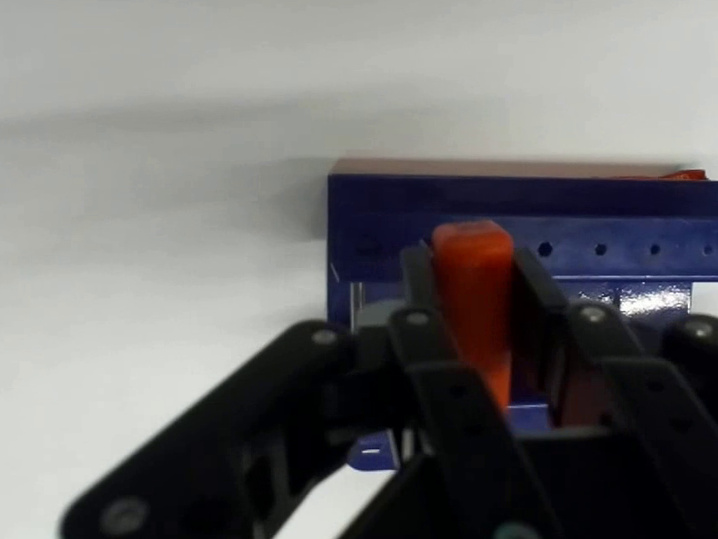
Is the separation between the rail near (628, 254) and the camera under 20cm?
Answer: nope
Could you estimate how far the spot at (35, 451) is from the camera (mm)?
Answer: 348
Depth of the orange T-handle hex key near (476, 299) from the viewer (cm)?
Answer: 15.4
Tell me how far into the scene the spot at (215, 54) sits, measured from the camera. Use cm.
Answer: 31.8
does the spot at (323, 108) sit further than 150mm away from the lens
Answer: yep
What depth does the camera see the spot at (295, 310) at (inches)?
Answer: 13.5
